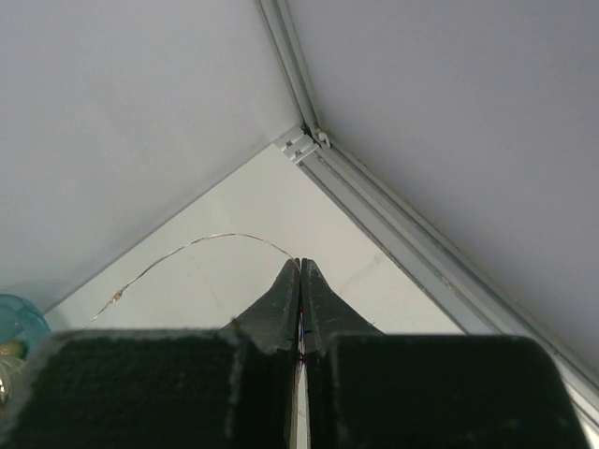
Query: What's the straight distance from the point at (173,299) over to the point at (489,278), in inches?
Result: 17.5 inches
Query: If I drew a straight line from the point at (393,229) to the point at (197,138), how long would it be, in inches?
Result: 12.9 inches
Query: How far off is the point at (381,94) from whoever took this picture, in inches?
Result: 16.7 inches
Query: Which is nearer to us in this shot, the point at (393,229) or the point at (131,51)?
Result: the point at (131,51)
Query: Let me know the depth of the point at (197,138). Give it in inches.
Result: 22.3 inches
